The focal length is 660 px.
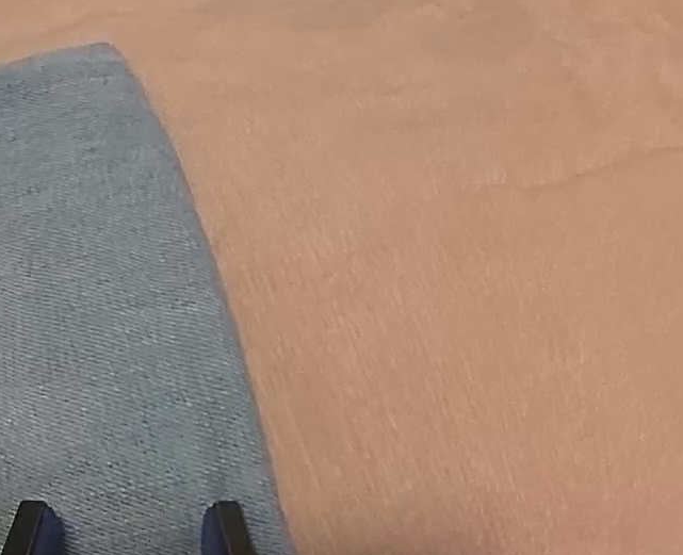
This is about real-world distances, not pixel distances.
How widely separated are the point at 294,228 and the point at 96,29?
0.11 metres

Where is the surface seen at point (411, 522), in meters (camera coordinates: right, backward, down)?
(0.015, -0.115, 0.044)

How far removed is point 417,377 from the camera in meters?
0.13

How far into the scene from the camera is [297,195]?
16.1cm

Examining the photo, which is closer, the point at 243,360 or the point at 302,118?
the point at 243,360

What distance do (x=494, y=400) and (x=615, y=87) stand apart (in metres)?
0.14

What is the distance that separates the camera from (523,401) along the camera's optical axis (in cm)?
13.5

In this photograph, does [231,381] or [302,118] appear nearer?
[231,381]

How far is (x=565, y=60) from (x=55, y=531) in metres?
0.22

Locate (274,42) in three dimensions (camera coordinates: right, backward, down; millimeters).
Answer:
(-18, -206, -77)

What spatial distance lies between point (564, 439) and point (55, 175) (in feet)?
0.43

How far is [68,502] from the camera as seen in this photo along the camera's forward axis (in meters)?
0.10

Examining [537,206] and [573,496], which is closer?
[573,496]

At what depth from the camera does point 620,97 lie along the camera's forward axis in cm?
21.7

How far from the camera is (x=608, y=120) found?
20.5 cm

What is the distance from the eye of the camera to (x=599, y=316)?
15.2cm

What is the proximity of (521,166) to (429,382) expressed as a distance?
0.08 m

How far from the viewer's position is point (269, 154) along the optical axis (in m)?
0.17

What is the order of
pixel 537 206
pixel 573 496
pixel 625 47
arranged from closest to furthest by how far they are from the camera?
pixel 573 496, pixel 537 206, pixel 625 47

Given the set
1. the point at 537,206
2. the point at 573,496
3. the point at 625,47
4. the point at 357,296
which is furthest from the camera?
the point at 625,47

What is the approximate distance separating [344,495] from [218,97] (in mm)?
118

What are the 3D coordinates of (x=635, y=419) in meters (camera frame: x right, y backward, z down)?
(0.068, -0.137, 0.029)

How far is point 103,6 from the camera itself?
0.21 meters
